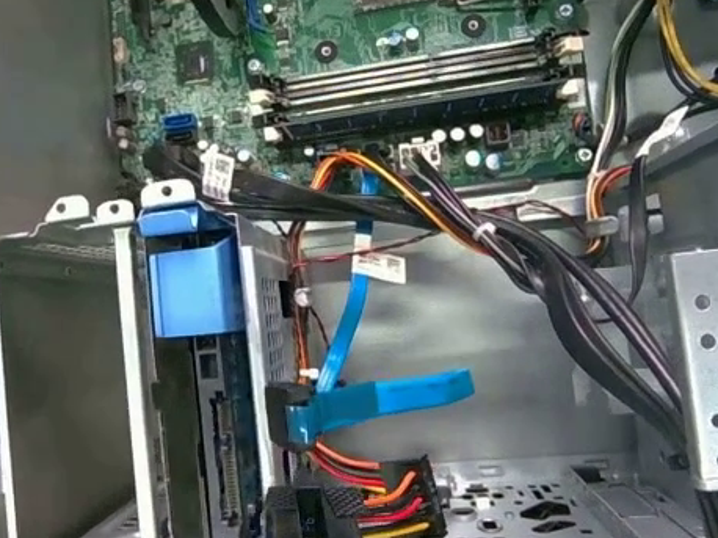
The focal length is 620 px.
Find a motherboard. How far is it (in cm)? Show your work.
Pixel: (293, 25)
Opposite edges: (114, 39), (581, 37)
Size in pixels = sqrt((581 - 114)^2 + (39 - 37)^2) = 467 px
Physical size ≈ 24.2 cm
Distance from the camera = focal length * physical size / size in pixels = 620 * 24.2 / 467 = 32.1 cm
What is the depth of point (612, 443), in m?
0.309
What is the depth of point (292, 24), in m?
0.332
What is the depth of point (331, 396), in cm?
13.7
